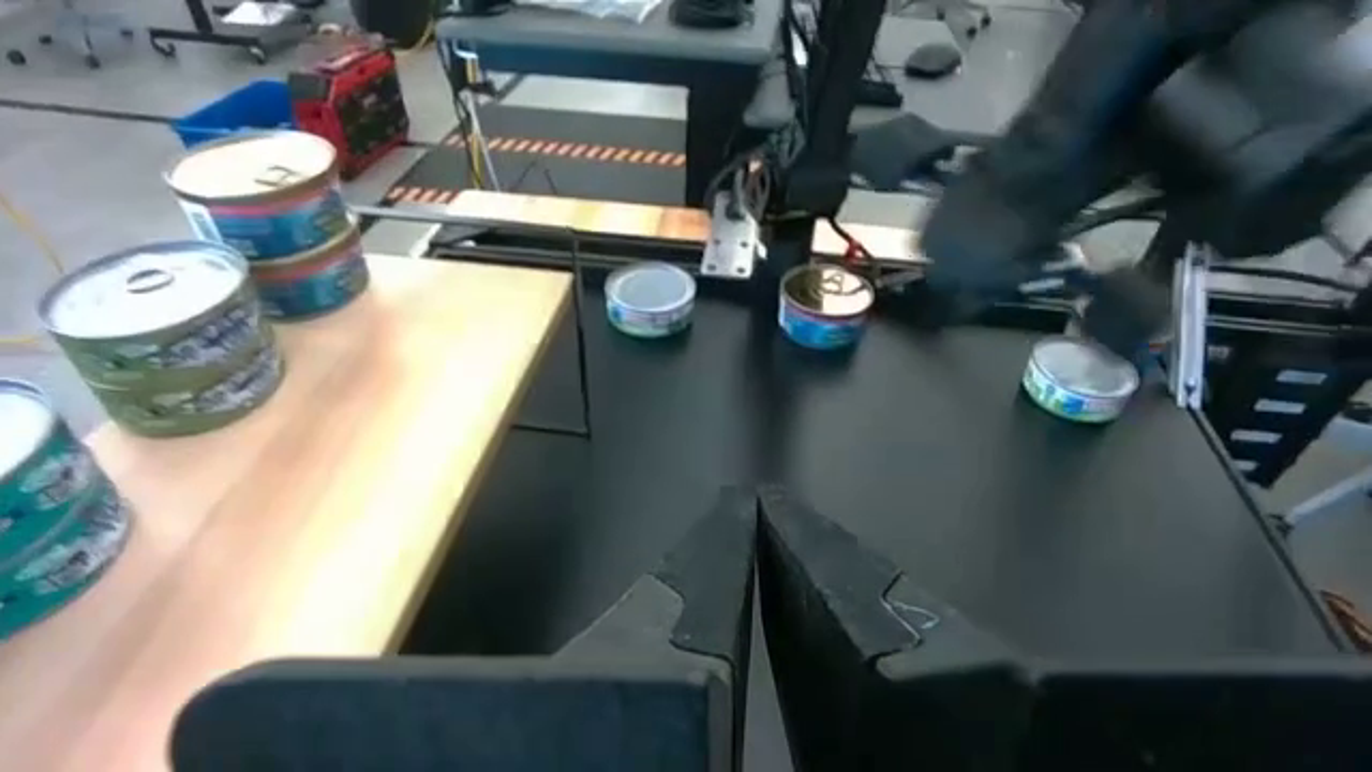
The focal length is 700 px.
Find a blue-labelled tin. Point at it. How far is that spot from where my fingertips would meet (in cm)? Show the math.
Where the fingertips would meet: at (756, 514), depth ≈ 11.0 cm
Blue-labelled tin: at (311, 281), depth ≈ 40.7 cm
Ahead = object depth - fingertip depth = 40.7 - 11.0 = 29.7 cm
Right of the fingertips ≈ -23.4 cm
Down from the fingertips ≈ -8.4 cm
Total distance = √(ahead² + right² + down²) = √(29.7² + (-23.4)² + (-8.4)²) = 38.7 cm
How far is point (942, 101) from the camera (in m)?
1.025
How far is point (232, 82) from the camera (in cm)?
338.2
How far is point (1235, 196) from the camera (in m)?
0.260
